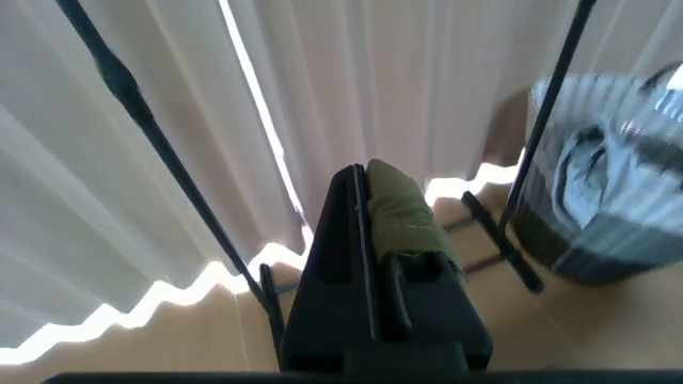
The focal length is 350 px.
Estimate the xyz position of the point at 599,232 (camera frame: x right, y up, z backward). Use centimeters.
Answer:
(58.1, -9.4, -75.7)

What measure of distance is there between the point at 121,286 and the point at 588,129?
1.22m

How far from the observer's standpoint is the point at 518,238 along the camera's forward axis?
1061 millimetres

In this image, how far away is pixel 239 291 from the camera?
1.07 metres

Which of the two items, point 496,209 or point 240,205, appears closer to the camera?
point 240,205

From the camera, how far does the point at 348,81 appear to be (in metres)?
0.70

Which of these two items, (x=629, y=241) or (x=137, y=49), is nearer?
(x=137, y=49)

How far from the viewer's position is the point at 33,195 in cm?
70.4

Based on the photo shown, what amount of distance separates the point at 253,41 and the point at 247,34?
14 millimetres

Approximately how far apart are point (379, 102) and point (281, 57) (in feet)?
0.85

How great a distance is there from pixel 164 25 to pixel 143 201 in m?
0.42

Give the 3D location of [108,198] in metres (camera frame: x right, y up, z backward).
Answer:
(-0.491, -0.020, -0.736)

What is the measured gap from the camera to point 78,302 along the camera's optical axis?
97.1 centimetres

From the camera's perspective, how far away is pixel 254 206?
0.93 metres

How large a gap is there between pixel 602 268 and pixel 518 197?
0.872 feet

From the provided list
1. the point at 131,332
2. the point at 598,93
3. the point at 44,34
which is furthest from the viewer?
the point at 131,332

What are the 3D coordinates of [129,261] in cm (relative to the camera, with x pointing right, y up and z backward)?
(-57.8, -20.1, -95.5)

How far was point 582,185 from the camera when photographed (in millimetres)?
674

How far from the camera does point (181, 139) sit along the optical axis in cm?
69.5

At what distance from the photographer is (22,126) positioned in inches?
22.27

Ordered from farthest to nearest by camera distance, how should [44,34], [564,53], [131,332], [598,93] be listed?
[131,332] > [598,93] > [564,53] > [44,34]

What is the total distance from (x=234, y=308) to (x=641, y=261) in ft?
3.51

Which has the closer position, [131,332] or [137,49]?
[137,49]
